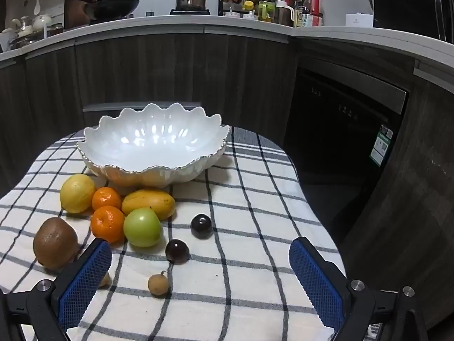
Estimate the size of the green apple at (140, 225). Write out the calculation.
Physical span ~ 4.7 cm
Edge pixels: (133, 210), (151, 246)
Span in pixels = sqrt((151 - 133)**2 + (246 - 210)**2) = 40 px
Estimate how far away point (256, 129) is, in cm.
98.0
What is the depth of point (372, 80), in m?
0.337
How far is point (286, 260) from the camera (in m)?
0.240
